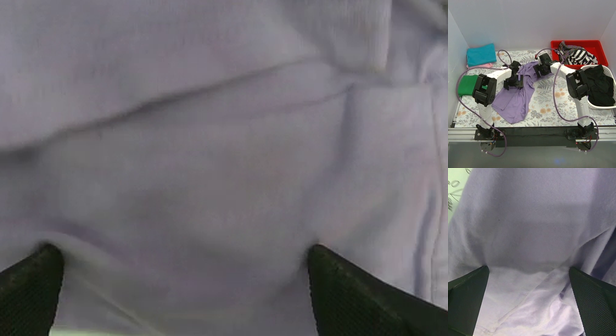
From the end effector fingertips to the hem at <442, 190> it is 8 centimetres.
